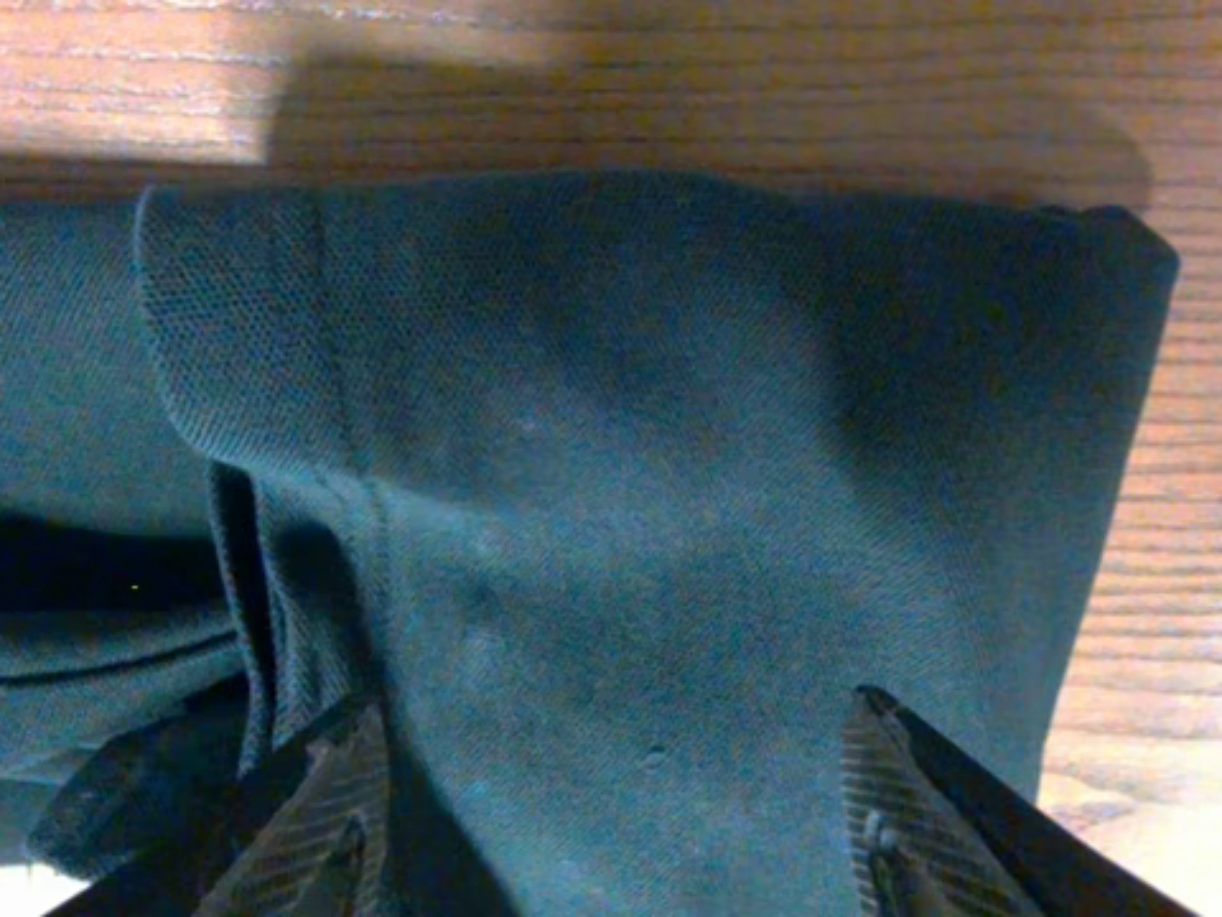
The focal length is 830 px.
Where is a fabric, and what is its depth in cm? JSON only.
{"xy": [663, 436], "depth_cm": 11.7}
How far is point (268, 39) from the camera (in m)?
0.12
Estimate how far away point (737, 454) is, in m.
0.12
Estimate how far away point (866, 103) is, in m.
0.13
